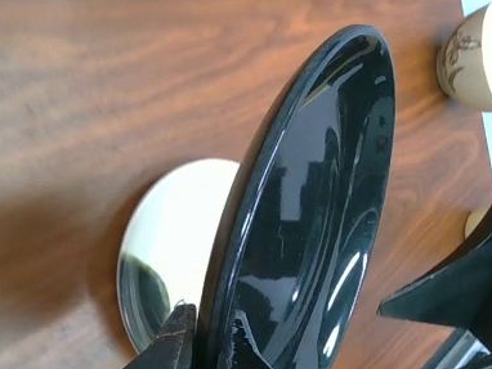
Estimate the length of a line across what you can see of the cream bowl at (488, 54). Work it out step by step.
Physical size ≈ 10.5 cm
Edge pixels: (482, 7), (482, 111)
Apparent size = 111 − 7 = 104 px
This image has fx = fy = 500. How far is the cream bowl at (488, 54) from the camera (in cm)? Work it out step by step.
Distance from the camera = focal length × physical size ÷ apparent size = 500 × 10.5 ÷ 104 = 50.5 cm
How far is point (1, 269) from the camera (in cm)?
25.9
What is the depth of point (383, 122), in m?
0.202
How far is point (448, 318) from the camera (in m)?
0.373
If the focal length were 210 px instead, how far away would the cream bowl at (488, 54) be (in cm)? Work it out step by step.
Distance from the camera = focal length × physical size ÷ apparent size = 210 × 10.5 ÷ 104 = 21.2 cm
